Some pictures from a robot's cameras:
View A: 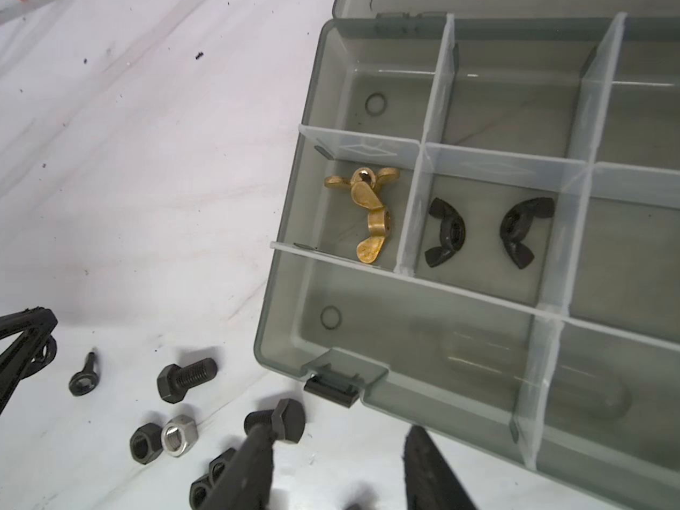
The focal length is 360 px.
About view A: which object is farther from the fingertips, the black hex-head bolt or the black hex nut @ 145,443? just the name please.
the black hex nut
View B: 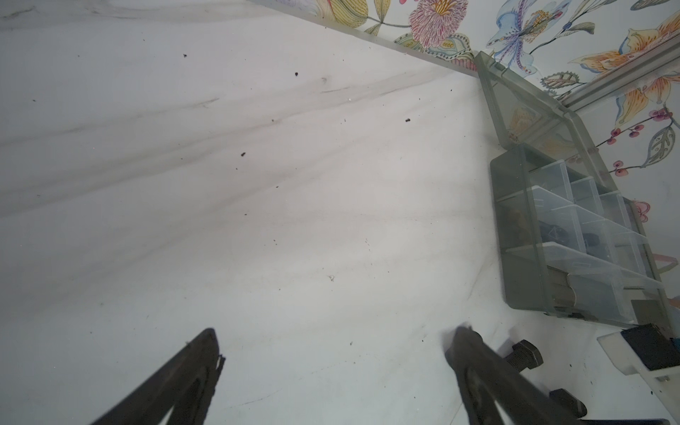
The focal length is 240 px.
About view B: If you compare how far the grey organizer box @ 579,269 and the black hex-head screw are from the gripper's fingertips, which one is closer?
the black hex-head screw
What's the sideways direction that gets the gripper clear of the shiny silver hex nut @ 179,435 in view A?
right
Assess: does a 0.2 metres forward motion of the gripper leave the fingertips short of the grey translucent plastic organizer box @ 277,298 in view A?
no
